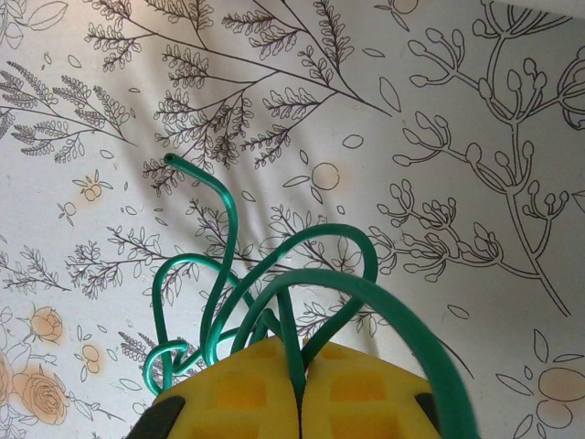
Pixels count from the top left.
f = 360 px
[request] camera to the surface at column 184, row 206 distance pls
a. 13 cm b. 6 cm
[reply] a. 13 cm
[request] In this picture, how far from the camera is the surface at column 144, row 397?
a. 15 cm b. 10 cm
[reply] a. 15 cm
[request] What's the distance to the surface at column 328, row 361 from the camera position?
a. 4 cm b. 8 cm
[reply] b. 8 cm
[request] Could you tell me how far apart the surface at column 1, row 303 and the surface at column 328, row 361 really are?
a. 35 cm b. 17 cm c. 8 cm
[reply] b. 17 cm
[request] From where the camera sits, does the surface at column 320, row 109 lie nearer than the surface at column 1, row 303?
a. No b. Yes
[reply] b. Yes
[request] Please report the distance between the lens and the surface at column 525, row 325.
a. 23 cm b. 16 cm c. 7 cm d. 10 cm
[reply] d. 10 cm
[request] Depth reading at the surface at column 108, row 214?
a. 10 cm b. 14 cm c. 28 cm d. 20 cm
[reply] b. 14 cm
